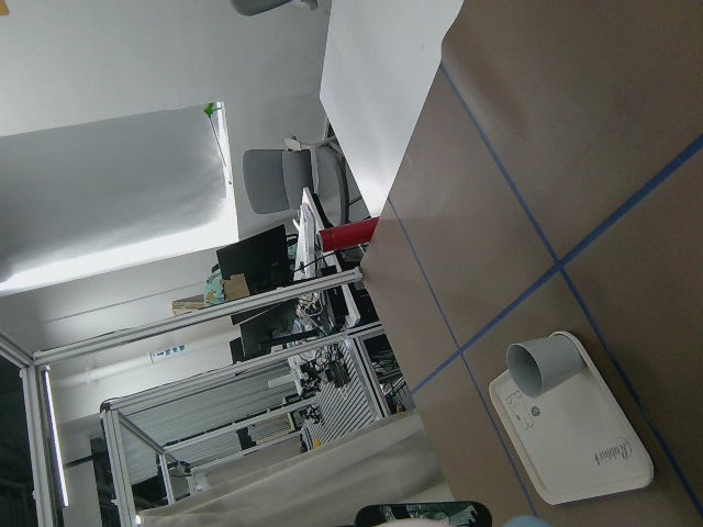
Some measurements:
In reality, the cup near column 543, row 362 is 6.6 centimeters wide.
